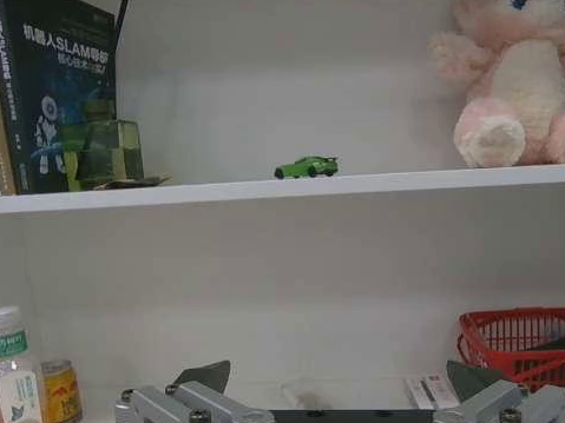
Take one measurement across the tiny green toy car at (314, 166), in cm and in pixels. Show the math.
True span ≈ 7.7 cm
Edge pixels: (276, 169), (338, 165)
Span in pixels = sqrt((338 - 276)^2 + (169 - 165)^2) = 62 px
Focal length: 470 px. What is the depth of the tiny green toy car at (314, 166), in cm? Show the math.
Distance = focal length * true span / span in pixels = 470 * 7.7 / 62 = 58.4 cm
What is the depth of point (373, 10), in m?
0.68
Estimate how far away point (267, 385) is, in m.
0.79
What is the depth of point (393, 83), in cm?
69.6
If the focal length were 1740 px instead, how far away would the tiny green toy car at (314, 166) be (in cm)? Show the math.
Distance = focal length * true span / span in pixels = 1740 * 7.7 / 62 = 216.1 cm
